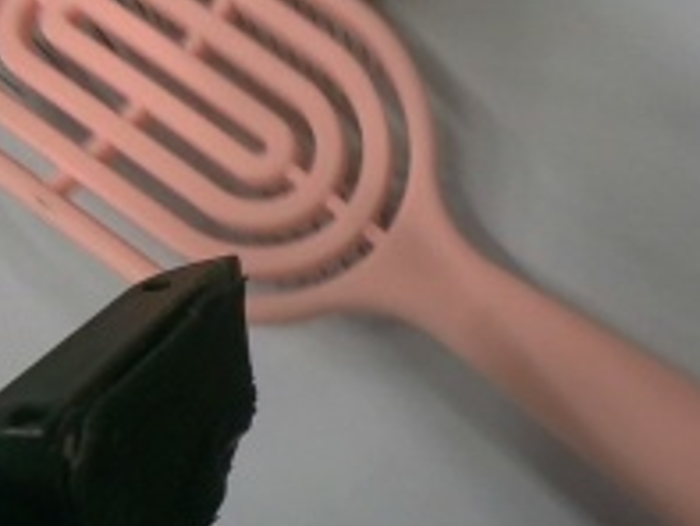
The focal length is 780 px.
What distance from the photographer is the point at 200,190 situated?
16.0cm

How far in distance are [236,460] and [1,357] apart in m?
0.058

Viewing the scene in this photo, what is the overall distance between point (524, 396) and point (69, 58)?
11.7 cm

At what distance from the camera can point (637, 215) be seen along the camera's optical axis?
0.179 m

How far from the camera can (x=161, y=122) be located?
16.7cm

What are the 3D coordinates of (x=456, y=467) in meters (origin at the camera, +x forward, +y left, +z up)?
(0.174, -0.024, -0.046)

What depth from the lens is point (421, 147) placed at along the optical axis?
0.159m

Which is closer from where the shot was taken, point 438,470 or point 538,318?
point 538,318

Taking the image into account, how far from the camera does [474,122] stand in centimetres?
18.9

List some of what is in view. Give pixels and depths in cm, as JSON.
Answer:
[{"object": "brush handle", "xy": [637, 431], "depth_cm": 14.4}]

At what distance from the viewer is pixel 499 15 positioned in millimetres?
194

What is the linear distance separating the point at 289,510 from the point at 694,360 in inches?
3.88

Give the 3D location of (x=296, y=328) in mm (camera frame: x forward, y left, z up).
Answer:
(184, 11, -15)

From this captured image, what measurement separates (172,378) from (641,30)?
16.0 cm

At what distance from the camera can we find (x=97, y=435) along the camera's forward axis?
0.222 feet

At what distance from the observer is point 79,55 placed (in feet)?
0.555

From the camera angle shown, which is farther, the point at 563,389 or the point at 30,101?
the point at 30,101
